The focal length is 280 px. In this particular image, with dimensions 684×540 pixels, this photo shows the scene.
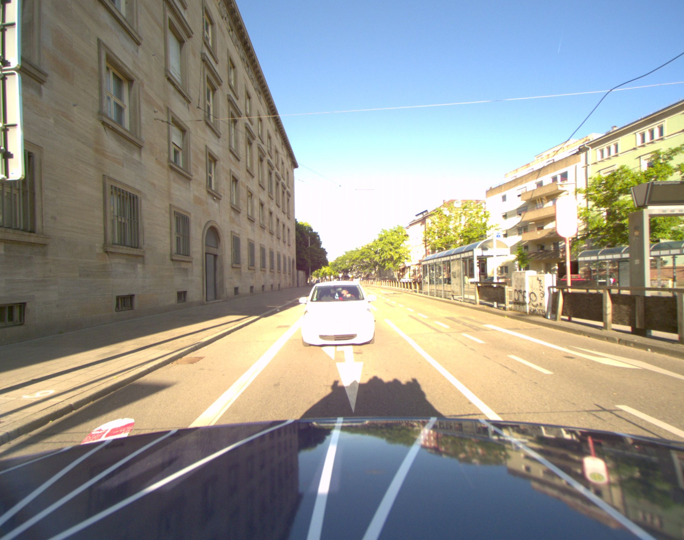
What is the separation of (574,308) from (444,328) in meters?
3.37

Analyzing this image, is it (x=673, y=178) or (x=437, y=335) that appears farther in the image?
(x=673, y=178)

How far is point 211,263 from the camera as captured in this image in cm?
1628

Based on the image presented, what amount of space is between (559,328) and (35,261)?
44.0 ft

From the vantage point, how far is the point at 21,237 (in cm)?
649

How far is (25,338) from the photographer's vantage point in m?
6.38

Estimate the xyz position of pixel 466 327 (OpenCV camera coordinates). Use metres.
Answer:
(3.87, 1.79, 8.54)

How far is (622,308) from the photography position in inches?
238

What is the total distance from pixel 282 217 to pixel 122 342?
29.4m

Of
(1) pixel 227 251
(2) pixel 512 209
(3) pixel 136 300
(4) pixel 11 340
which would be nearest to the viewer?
(4) pixel 11 340

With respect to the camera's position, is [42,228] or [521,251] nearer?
[42,228]

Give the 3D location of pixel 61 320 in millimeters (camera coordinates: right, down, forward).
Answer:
(-7430, 1356, 7261)

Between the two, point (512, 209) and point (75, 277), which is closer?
point (75, 277)

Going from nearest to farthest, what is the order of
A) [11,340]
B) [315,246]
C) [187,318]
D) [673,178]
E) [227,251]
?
[11,340] < [187,318] < [227,251] < [673,178] < [315,246]

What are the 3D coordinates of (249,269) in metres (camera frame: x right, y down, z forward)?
(-7.31, -0.02, 21.95)

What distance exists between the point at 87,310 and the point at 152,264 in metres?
3.16

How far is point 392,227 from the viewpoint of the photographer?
237ft

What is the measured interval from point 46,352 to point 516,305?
43.4ft

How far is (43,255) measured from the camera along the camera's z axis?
691 cm

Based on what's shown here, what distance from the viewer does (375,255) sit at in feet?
241

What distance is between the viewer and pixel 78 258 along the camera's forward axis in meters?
7.81

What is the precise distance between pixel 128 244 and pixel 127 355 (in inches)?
217

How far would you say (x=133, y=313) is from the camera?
32.0ft
